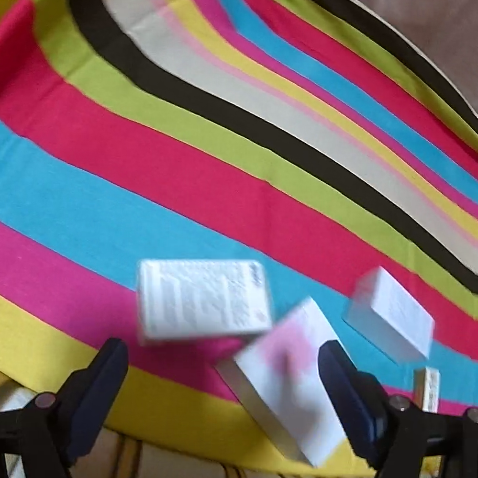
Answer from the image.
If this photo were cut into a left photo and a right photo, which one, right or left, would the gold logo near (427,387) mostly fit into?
right
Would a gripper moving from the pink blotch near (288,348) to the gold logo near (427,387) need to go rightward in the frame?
yes
